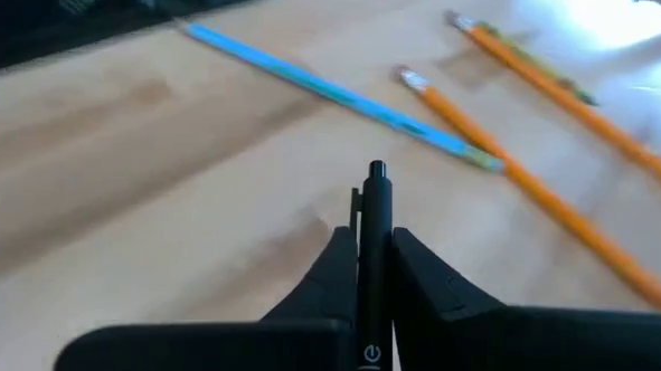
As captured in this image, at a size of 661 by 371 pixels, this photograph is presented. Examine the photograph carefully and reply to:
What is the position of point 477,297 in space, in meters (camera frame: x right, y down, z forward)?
(0.026, 0.020, 0.064)

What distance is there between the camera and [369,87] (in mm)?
199

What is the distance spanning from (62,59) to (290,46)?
11.2 centimetres

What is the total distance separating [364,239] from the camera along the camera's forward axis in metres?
0.100

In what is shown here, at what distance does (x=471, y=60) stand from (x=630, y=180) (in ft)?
0.370

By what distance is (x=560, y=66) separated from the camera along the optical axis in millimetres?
247

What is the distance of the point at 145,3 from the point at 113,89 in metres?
0.066

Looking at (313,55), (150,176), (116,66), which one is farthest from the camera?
(313,55)

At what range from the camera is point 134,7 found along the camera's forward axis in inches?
7.84

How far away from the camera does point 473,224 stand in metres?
0.162

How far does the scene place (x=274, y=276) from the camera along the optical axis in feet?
0.437

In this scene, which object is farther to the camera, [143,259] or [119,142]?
[119,142]

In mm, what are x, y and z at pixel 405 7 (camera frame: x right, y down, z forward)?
(53, -125, 253)

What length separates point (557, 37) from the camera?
26.9 cm

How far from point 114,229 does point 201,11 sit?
13.7 centimetres

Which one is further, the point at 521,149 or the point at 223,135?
the point at 521,149

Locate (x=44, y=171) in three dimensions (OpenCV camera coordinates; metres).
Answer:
(-0.110, -0.005, 0.140)

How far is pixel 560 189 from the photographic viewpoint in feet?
0.601

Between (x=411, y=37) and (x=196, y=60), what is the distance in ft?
0.437

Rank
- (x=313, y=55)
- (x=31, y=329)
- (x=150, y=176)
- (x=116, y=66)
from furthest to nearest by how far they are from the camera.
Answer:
(x=313, y=55) → (x=116, y=66) → (x=150, y=176) → (x=31, y=329)

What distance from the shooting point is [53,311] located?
4.53 inches

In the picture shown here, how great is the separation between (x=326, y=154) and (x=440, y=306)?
0.114 metres

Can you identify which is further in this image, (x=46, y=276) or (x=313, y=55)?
(x=313, y=55)
